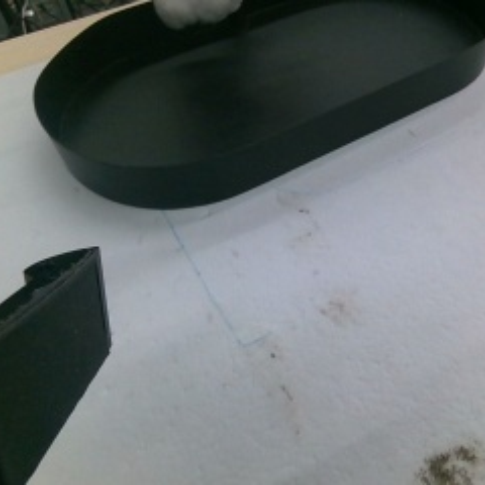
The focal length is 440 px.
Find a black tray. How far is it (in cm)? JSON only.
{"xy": [184, 114], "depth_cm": 26.3}
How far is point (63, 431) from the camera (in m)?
0.160
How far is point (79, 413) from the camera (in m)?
0.165
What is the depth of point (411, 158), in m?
0.237
